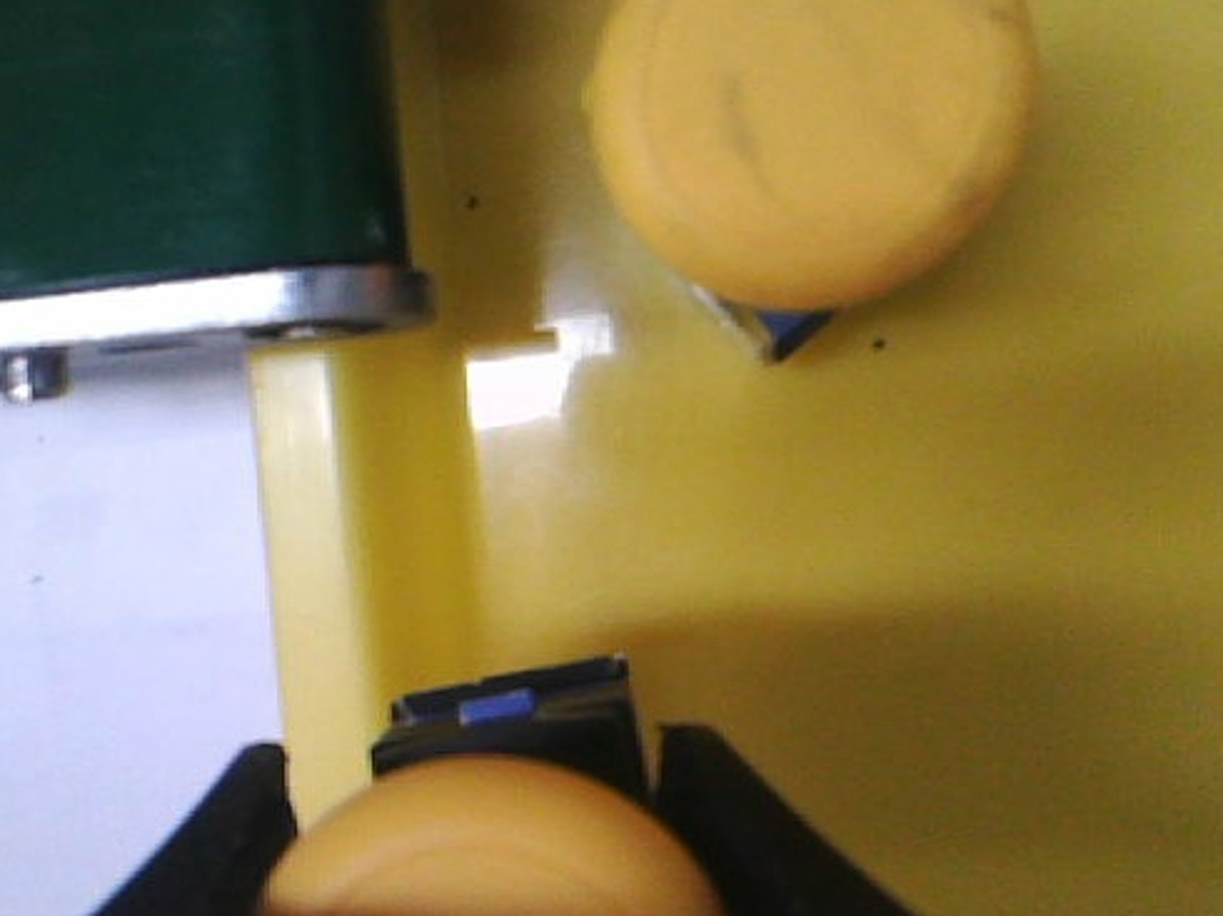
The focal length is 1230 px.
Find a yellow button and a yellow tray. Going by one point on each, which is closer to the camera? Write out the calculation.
Yellow button: pixel (809, 91), depth: about 11.4 cm
Yellow tray: pixel (949, 557), depth: about 18.5 cm
Compare the depths: 11.4 < 18.5
Closer to the camera: yellow button
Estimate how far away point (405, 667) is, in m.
0.178
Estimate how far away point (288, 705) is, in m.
0.173
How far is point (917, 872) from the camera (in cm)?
18.9
